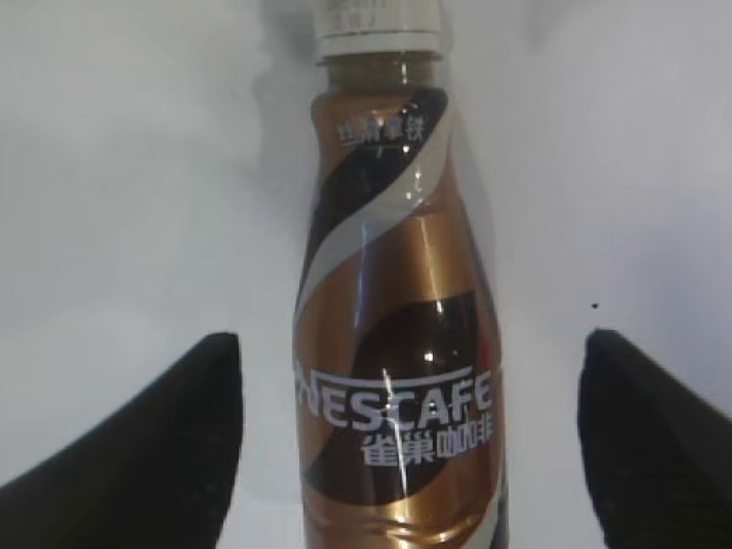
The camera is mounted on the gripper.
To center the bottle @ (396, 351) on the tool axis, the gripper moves 0.3 cm left and 2.2 cm down.
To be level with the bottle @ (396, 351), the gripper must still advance 4.2 cm.
